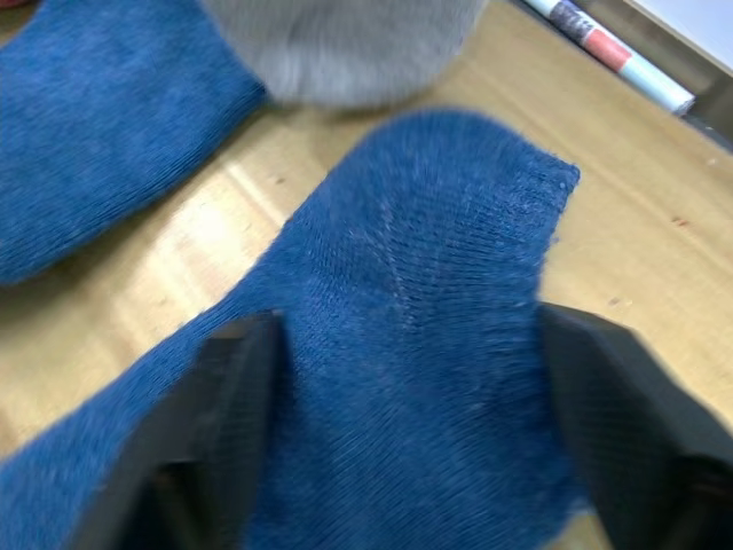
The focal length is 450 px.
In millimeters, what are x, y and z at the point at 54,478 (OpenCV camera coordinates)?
(-66, 43, 92)

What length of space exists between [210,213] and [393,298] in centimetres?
6.8

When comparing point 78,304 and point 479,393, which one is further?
point 78,304

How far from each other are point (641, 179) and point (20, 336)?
19.1 cm

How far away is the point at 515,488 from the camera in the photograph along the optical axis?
3.60 inches

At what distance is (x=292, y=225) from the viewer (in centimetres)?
12.2

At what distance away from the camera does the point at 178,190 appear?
141mm

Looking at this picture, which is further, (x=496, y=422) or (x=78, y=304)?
(x=78, y=304)

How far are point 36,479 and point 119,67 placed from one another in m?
0.124

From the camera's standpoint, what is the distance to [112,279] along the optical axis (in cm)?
13.1

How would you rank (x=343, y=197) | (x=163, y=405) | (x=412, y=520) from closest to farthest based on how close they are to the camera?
1. (x=163, y=405)
2. (x=412, y=520)
3. (x=343, y=197)

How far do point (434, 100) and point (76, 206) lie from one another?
0.373ft

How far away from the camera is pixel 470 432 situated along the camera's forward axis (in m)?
0.095

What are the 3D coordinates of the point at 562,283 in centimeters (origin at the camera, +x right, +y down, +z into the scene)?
(5.3, 0.3, 12.3)

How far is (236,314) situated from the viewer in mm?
113

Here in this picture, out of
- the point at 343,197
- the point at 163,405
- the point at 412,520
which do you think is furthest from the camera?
the point at 343,197

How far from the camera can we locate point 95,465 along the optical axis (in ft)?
0.304

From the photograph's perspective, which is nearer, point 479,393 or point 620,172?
point 479,393

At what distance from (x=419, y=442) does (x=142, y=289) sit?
0.295ft

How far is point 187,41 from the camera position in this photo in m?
0.151

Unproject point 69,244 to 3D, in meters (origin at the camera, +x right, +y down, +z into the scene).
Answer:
(-0.085, -0.008, 0.125)

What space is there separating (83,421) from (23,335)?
45 mm

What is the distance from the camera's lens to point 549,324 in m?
0.097
